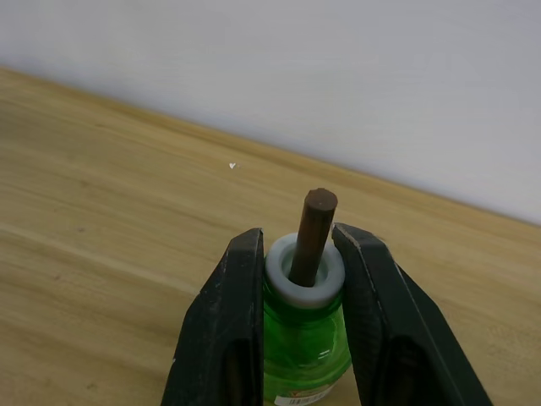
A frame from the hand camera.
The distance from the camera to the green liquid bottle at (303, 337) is 8.5 centimetres.
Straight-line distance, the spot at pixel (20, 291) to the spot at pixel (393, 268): 14.4 centimetres.
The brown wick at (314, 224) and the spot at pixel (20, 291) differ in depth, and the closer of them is the brown wick at (314, 224).
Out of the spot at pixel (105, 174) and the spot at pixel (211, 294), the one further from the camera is the spot at pixel (105, 174).
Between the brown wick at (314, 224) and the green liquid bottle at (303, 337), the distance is 3.2 centimetres.
